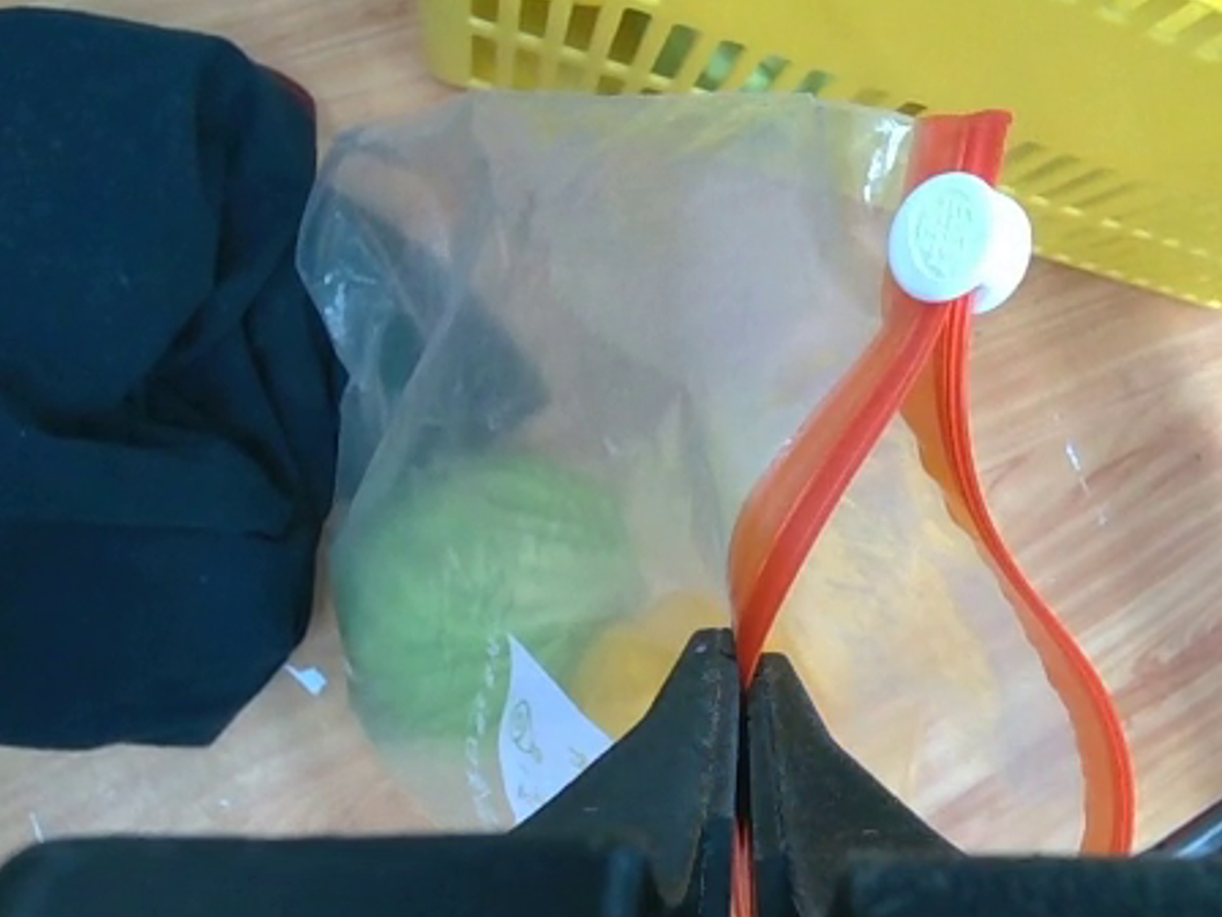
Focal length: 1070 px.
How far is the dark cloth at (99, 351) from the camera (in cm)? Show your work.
True size: about 20.1 cm
Edge pixels: (99, 20), (99, 743)
Size in the image = 743 - 20 = 723 px
Distance = focal length * true size / size in the image = 1070 * 20.1 / 723 = 29.7 cm
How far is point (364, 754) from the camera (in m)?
0.37
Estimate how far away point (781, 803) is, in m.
0.09
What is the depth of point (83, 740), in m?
0.30
